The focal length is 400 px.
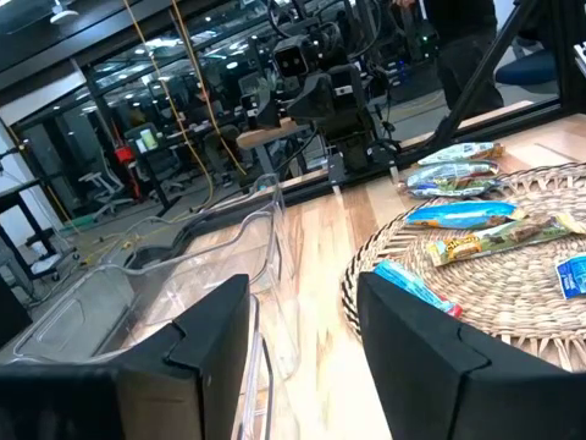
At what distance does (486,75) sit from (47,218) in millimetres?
5303

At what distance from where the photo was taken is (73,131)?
4.788 m

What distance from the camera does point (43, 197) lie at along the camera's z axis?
479.2cm

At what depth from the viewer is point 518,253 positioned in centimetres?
39.2

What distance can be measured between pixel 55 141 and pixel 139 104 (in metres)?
1.197

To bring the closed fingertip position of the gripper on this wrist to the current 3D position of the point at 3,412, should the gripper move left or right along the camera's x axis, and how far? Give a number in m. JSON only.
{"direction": "left", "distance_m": 0.030}

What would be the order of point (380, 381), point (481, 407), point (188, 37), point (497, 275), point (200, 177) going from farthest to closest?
1. point (200, 177)
2. point (188, 37)
3. point (497, 275)
4. point (380, 381)
5. point (481, 407)

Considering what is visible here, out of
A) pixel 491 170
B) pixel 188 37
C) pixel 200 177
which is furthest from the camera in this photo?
pixel 200 177

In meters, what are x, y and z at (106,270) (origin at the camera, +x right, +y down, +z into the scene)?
(-0.251, 0.068, 0.516)

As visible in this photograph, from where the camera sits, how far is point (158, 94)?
4704mm

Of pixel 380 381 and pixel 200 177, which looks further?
pixel 200 177

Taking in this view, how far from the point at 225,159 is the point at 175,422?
4835 millimetres

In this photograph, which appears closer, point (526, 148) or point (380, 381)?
point (380, 381)

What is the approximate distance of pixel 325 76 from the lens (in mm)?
543

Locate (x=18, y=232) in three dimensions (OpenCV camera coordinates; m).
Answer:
(-3.068, 0.144, 4.221)

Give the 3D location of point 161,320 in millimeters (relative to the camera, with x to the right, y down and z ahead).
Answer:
(-180, 138, 530)

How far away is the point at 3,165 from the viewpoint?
13.925 feet

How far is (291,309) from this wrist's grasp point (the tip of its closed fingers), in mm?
347

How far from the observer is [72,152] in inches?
190.65

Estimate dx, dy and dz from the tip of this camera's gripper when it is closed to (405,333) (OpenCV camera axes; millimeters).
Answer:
(18, 1, -33)

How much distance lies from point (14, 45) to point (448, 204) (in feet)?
18.742

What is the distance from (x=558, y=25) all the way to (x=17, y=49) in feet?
18.482

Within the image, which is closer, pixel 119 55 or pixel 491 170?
pixel 491 170

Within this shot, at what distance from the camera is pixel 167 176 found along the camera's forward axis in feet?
16.131

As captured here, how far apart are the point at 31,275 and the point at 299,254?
13.233 ft

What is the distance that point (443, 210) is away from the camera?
0.481 m

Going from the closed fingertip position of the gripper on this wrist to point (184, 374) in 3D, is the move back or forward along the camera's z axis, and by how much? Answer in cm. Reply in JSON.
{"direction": "back", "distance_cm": 5.4}
